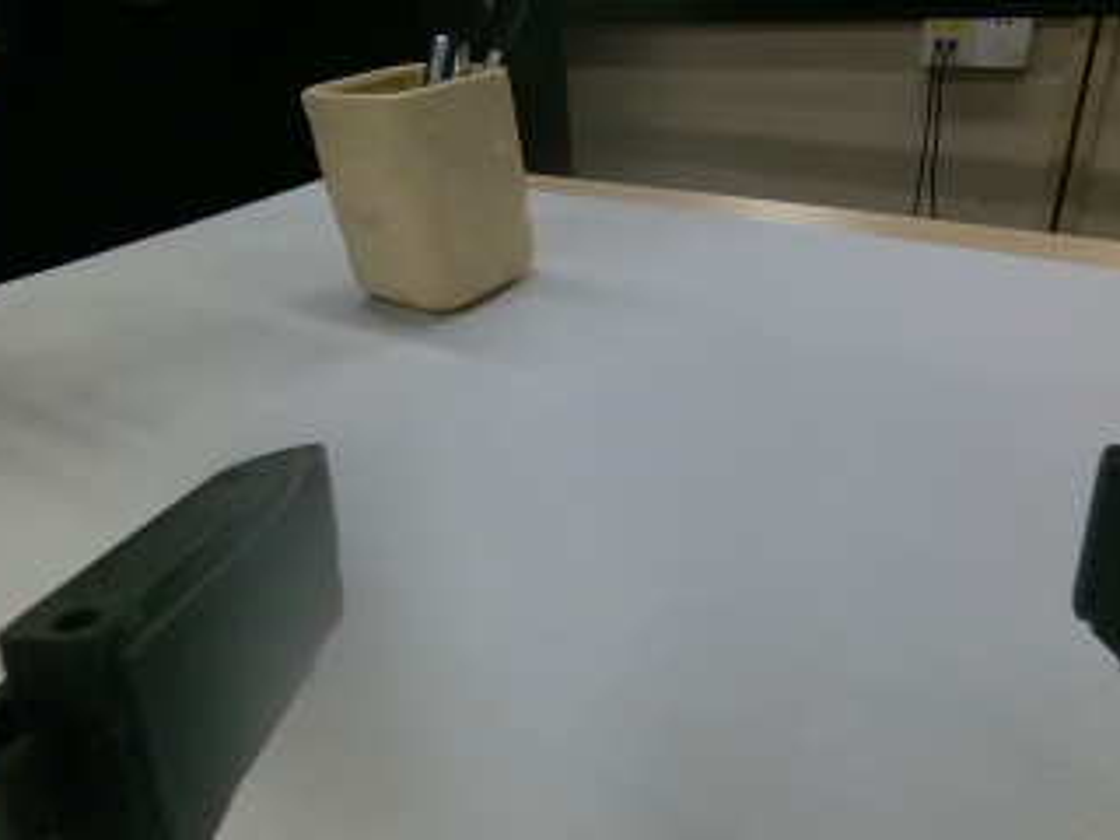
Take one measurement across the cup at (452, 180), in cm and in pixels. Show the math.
True size: about 9.6 cm
Edges: (334, 210), (518, 164)
Size in pixels = sqrt((518 - 334)^2 + (210 - 164)^2) = 190 px
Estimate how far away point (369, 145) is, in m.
0.347
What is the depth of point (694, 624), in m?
0.208
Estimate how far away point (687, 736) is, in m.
0.180
